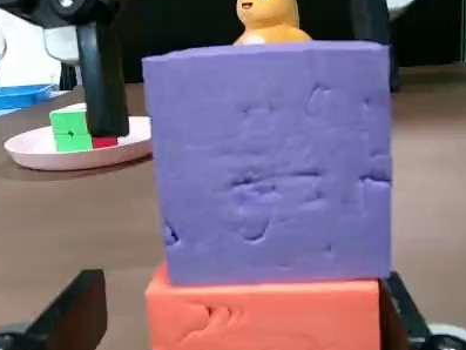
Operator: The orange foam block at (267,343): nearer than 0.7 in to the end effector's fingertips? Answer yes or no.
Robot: no
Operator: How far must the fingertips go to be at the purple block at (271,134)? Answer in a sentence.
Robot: Distance from the claw tips to the purple block at (271,134) is estimated at 2.7 in.
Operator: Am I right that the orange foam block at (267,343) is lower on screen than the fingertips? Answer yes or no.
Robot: Yes.
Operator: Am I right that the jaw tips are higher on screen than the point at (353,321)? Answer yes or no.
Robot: Yes.
